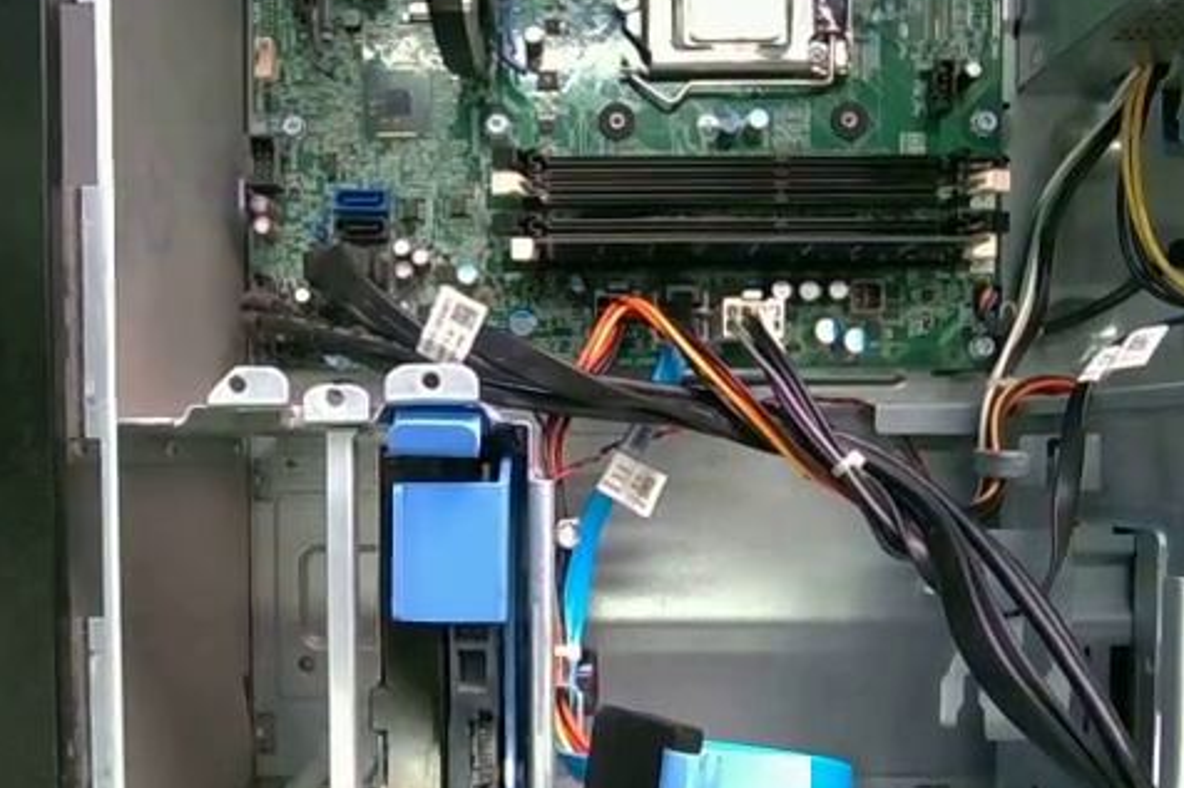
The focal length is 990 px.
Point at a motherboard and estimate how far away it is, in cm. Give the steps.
Location: (712, 98)
Edge pixels: (249, 126), (1003, 126)
Span in pixels = 1003 - 249 = 754 px
True span ≈ 24.3 cm
Distance = focal length × true span / span in pixels = 990 × 24.3 / 754 = 31.9 cm
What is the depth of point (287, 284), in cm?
32.0
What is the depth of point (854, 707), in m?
0.341
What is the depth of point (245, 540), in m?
0.329
